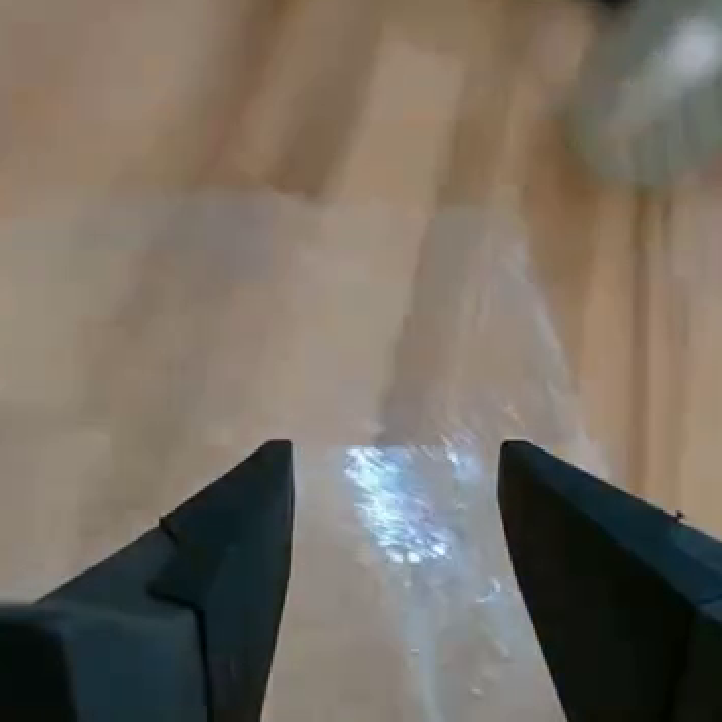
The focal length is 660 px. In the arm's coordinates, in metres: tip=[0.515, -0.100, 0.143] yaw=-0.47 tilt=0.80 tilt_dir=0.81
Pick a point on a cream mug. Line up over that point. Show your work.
Cream mug: pixel (688, 72)
Where the gripper would land: (262, 565)
Error right in the picture ≈ 0.171 m
Error up in the picture ≈ 0.211 m
Picture right, in the arm's axes = (cos(yaw), sin(yaw)) = (cos(-0.47), sin(-0.47)) = (0.892, -0.453)
Picture up, in the arm's axes = (-sin(yaw), cos(yaw)) = (0.453, 0.892)
Move = error right × picture right + error up × picture up = 0.171 × (0.892, -0.453) + 0.211 × (0.453, 0.892) = (0.248, 0.111) m
Target = tip + move = (0.515, -0.100) + (0.248, 0.111) = (0.763, 0.011) m
Distance to move = √(0.248² + 0.111²) = 0.272 m
Lined up before the move (within 0.02 m)? 0.272 ≥ 0.02, so no
